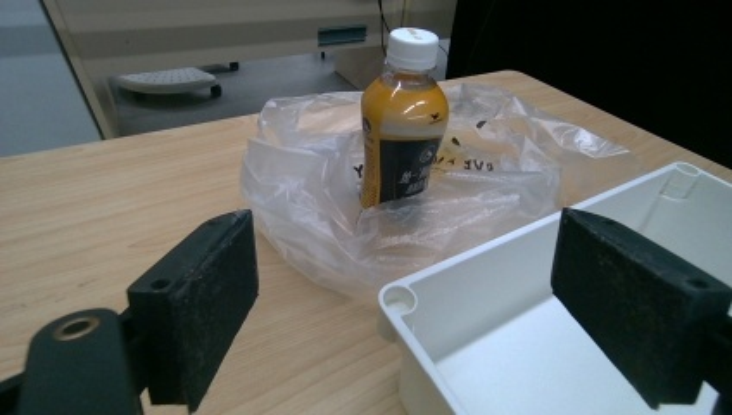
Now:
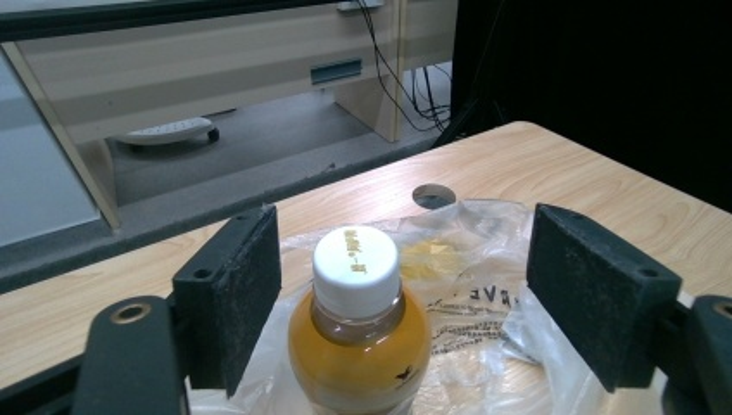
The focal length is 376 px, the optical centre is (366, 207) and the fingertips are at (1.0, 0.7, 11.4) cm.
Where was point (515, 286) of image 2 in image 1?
[497, 159]
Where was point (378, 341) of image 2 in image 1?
[421, 93]
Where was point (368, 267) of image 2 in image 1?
[421, 38]
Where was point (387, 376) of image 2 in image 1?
[425, 112]
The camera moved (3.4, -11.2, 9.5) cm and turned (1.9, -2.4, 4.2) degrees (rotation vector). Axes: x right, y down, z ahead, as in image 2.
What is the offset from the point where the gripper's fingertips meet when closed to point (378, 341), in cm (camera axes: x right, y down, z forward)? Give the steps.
Same point in image 1: (421, 93)
Lens distortion: small
Corrected for the turn = (421, 93) rotated by (-1.9, 2.4, -4.2) degrees = (429, 102)
Disparity in y = 102 - 341 = -239 px
Pixels from centre = 102 - 207 = -105 px
Depth = (focal length * move down - pixels from centre * move ahead) / disparity = (376 * (-11.2) - (-105) * 9.5) / (-239) = (-4211.2 - (-997.5)) / (-239) = -3213.7 / (-239) = 13.4 cm
Right of the camera = (x - centre x) * depth / focal length = (378 - 366) * 13.4 / 376 = 0.4 cm
Down from the camera = (y - centre y) * depth / focal length = (341 - 207) * 13.4 / 376 = 4.8 cm
Offset = (right, down, depth) - fingertips = (0.4, 4.8, 13.4) - (1.0, 0.7, 11.4) = (-0.6, 4.1, 2.0) cm
Is that point where the fingertips would close? no
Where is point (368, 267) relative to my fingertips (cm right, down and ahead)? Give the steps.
Same point in image 1: (421, 38)
Lens distortion: small
Corrected for the turn = (421, 38) rotated by (-1.9, 2.4, -4.2) degrees = (424, 48)
Disparity in y = 48 - 267 = -219 px
Pixels from centre = 48 - 207 = -159 px
Depth = (focal length * move down - pixels from centre * move ahead) / disparity = (376 * (-11.2) - (-159) * 9.5) / (-219) = (-4211.2 - (-1510.5)) / (-219) = -2700.7 / (-219) = 12.3 cm
Right of the camera = (x - centre x) * depth / focal length = (368 - 366) * 12.3 / 376 = 0.1 cm
Down from the camera = (y - centre y) * depth / focal length = (267 - 207) * 12.3 / 376 = 2.0 cm
Offset = (right, down, depth) - fingertips = (0.1, 2.0, 12.3) - (1.0, 0.7, 11.4) = (-0.9, 1.3, 0.9) cm
Is that point where the fingertips would close? maybe
